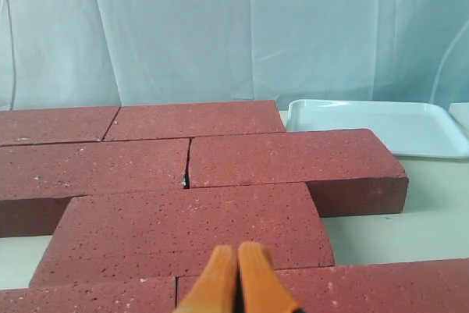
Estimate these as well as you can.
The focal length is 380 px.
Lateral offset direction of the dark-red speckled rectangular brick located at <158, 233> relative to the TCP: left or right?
Left.
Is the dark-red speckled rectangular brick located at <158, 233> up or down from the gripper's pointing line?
Down.
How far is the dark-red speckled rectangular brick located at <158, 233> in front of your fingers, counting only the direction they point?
0.196m.
